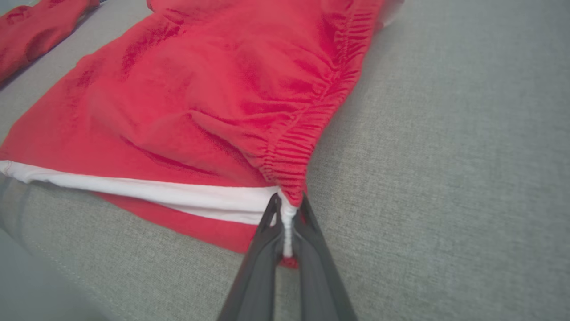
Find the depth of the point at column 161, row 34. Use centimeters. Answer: Roughly 19.5 cm.
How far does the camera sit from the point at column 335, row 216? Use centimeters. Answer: Roughly 10.2 cm.
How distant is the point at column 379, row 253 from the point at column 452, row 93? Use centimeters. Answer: Roughly 10.1 cm.
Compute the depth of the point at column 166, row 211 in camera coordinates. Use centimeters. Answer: Roughly 12.9 cm.
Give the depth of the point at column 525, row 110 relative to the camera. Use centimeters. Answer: Roughly 10.9 cm.
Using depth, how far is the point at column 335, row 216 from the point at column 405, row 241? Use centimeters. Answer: Roughly 3.0 cm.
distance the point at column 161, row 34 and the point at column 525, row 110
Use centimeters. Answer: Roughly 26.8 cm.
